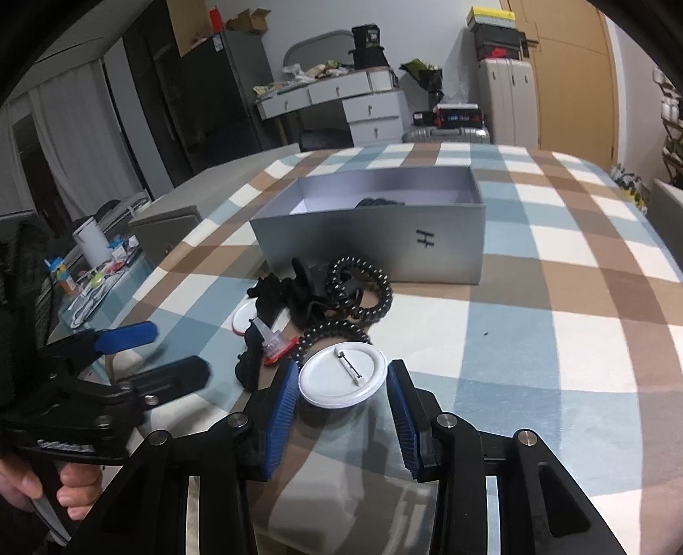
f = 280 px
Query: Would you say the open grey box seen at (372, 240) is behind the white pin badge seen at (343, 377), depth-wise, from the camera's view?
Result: Yep.
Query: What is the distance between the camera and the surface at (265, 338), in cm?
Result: That's 17.7 centimeters.
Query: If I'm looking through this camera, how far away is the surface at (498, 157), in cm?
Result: It's about 42.9 centimeters away.
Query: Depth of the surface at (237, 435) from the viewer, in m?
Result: The camera is 0.066 meters from the surface at (237, 435).
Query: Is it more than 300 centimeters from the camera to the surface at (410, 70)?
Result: Nope.
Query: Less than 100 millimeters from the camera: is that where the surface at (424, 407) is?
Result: Yep.
